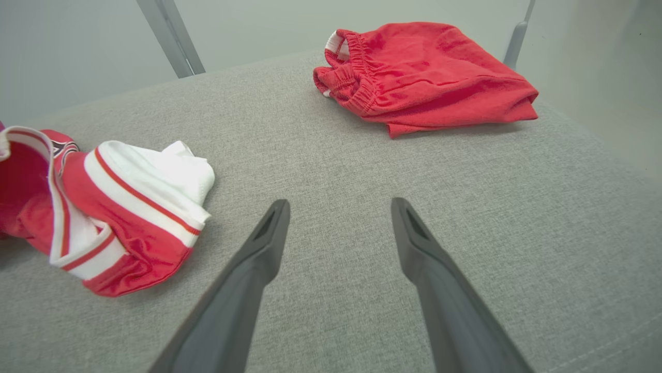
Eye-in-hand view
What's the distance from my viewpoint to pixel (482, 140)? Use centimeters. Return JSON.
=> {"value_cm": 22.2}
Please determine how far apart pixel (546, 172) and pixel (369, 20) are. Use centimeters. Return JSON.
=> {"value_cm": 63.4}
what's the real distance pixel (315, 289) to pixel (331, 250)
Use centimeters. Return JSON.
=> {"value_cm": 2.6}
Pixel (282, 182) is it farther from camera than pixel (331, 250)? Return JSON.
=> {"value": true}
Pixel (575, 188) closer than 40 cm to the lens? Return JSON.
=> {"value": true}
